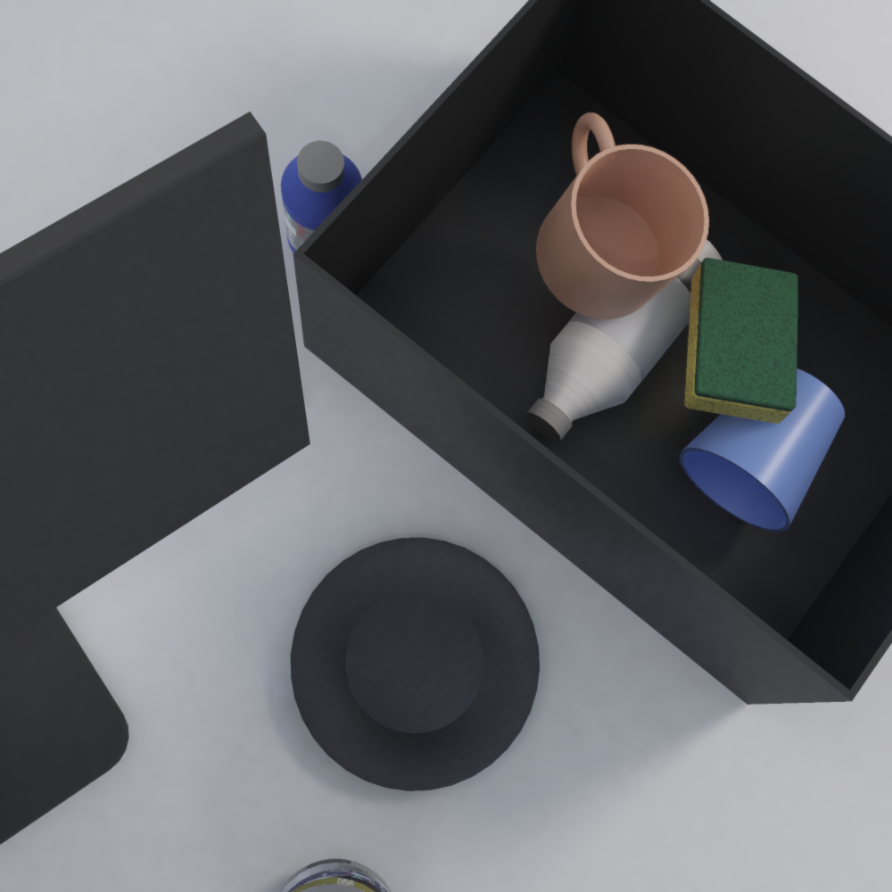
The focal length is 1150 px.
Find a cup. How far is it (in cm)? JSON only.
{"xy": [765, 458], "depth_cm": 74.2}
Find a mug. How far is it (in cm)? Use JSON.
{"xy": [621, 225], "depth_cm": 78.3}
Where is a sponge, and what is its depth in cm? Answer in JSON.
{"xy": [742, 341], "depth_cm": 74.3}
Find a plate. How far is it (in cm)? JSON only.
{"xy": [415, 664], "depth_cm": 77.7}
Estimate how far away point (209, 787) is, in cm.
75.2
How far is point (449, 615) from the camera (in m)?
0.786
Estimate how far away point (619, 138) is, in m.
0.881
